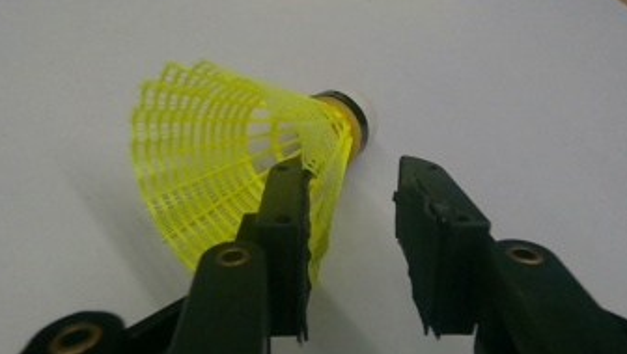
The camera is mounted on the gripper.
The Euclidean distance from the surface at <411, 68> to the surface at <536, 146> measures 7.2cm.
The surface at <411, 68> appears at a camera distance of 20.3cm.
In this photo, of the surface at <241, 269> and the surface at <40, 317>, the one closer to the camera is the surface at <241, 269>.
